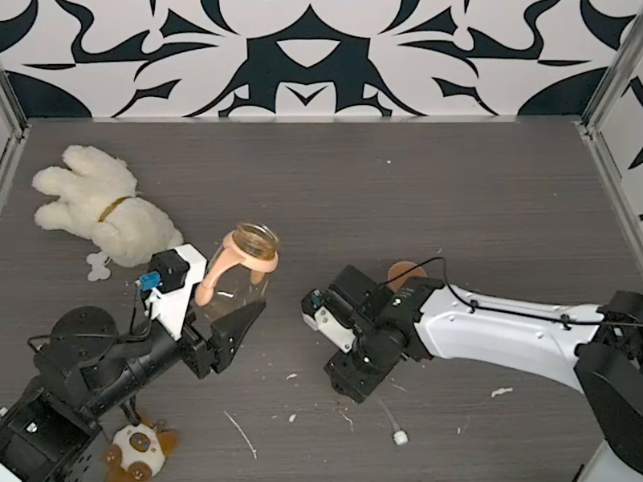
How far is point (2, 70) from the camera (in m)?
1.161
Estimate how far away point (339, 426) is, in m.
0.863
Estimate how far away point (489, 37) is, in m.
1.145
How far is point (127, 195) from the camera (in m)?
1.013
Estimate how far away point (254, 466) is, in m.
0.826
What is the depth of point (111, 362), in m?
0.540
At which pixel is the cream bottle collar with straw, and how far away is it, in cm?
(400, 436), 83.5 cm
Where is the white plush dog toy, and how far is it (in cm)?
(98, 200), 98.0 cm
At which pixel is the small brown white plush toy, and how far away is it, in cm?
(139, 451), 80.5 cm
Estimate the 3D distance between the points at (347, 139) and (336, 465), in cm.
64.5
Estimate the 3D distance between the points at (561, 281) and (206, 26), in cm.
75.3
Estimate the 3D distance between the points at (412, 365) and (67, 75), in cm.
82.4
